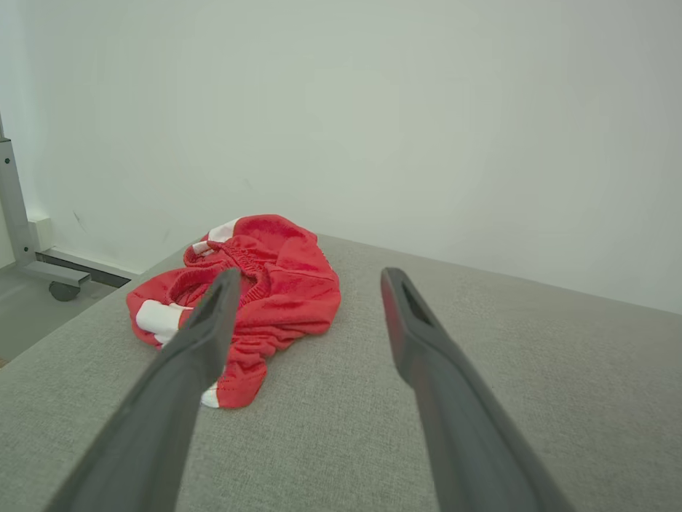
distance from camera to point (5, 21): 640 millimeters
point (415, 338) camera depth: 84 millimeters
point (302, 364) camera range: 281 millimeters
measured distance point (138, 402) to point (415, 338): 58 millimeters
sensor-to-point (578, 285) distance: 666 millimeters
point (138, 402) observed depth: 61 millimeters
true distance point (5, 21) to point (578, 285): 1245 millimeters
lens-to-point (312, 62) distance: 607 millimeters
